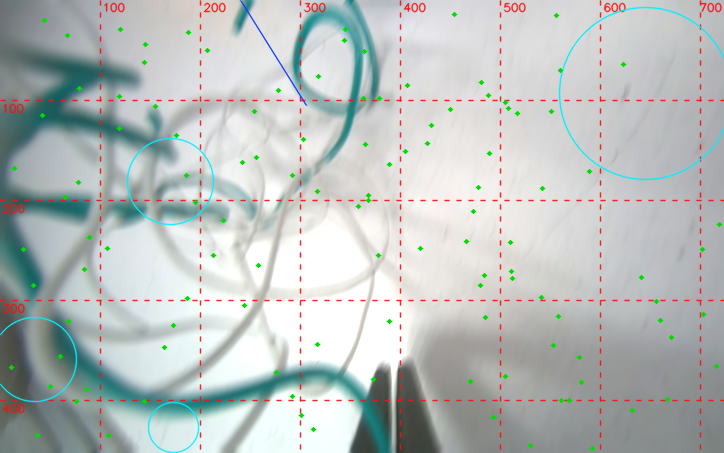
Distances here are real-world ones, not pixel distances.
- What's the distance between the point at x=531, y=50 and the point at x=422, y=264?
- Roughly 0.100m.
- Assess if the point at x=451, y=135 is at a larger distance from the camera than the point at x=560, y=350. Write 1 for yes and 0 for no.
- 1
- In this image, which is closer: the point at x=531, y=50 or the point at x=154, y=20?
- That's the point at x=531, y=50.
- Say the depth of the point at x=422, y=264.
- It's roughly 0.115m from the lens.
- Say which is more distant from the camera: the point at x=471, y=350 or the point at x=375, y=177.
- It would be the point at x=375, y=177.
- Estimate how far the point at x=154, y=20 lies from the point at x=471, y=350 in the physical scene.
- Close to 0.363m.
